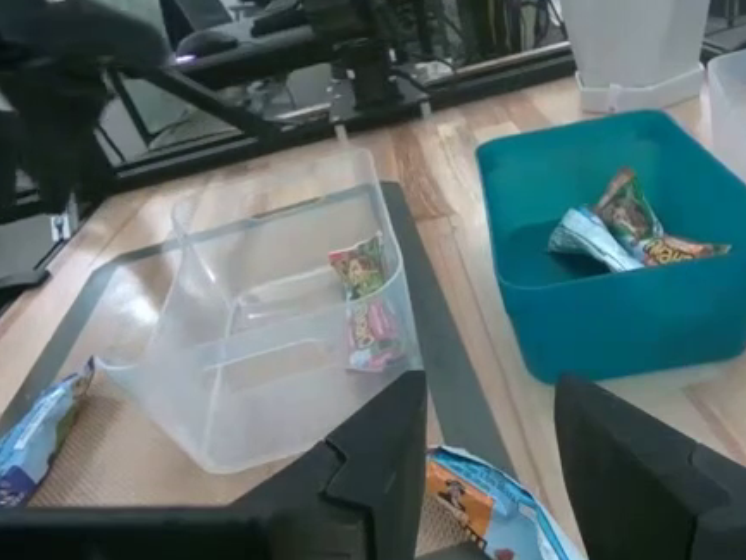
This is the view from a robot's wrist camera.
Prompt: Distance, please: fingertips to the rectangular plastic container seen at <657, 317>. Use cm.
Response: Something like 16.4 centimetres.

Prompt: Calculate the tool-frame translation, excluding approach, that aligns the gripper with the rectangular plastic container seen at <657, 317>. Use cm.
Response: Move the gripper 8.5 centimetres right and 4.1 centimetres down.

